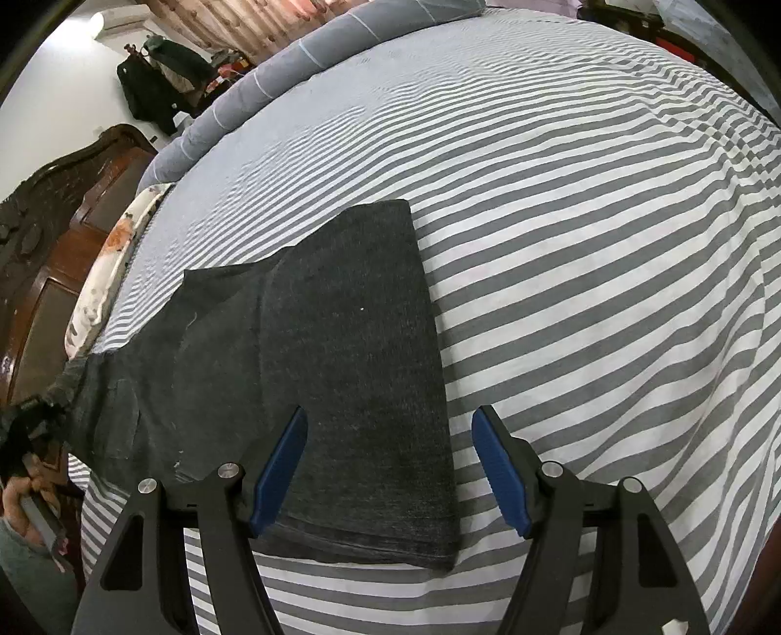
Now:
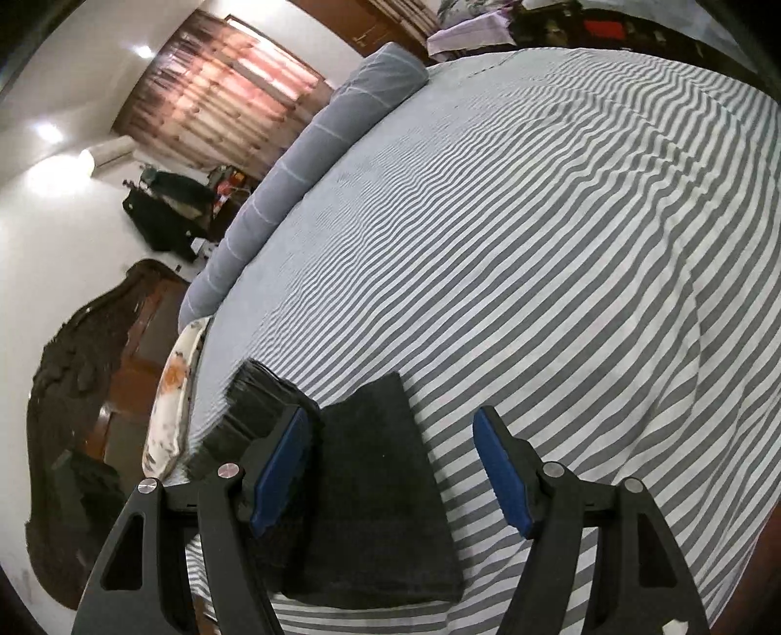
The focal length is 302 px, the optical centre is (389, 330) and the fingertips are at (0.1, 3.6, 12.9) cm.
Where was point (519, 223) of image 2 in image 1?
[580, 116]
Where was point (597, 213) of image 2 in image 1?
[664, 140]
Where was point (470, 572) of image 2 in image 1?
[470, 523]
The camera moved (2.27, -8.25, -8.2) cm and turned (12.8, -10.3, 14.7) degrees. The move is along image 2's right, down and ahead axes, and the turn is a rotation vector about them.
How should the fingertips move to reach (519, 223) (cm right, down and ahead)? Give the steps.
Match in image 1: (580, 116)
Lens distortion: too large to triangulate
Depth ≈ 26.7 cm
Right of the camera ≈ 12.9 cm
Down from the camera ≈ -10.6 cm
From the fingertips = (right, down, depth) - fingertips = (12.9, -10.6, 26.7) - (0.1, 3.6, 12.9) = (12.8, -14.2, 13.8) cm
Is that point where the fingertips would close? no
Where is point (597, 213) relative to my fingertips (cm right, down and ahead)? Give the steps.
Match in image 1: (664, 140)
Lens distortion: too large to triangulate
Depth ≈ 21.0 cm
Right of the camera ≈ 18.8 cm
Down from the camera ≈ -10.7 cm
From the fingertips = (right, down, depth) - fingertips = (18.8, -10.7, 21.0) - (0.1, 3.6, 12.9) = (18.7, -14.3, 8.1) cm
Is that point where the fingertips would close? no
